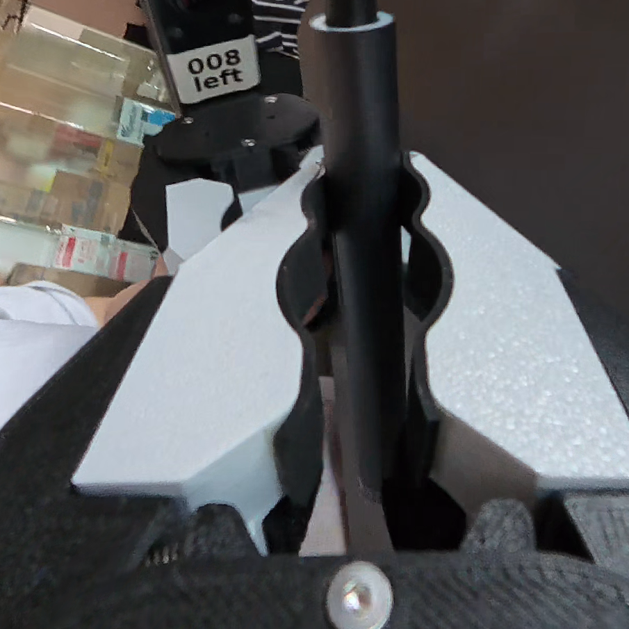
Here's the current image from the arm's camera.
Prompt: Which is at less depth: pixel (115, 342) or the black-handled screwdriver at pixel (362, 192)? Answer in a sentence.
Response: Pixel (115, 342) is the nearer one.

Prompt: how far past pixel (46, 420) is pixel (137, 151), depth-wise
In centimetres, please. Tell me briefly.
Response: About 318.9 cm further away.

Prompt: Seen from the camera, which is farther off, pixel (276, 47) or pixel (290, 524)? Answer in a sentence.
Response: That's pixel (276, 47).

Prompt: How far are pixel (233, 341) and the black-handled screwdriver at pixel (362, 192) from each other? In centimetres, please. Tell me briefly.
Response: Straight line: 5.0 cm.

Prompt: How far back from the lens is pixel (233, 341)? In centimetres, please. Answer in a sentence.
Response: It's about 8.5 cm away.

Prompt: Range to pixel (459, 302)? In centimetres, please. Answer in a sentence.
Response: It's 8.8 cm away.

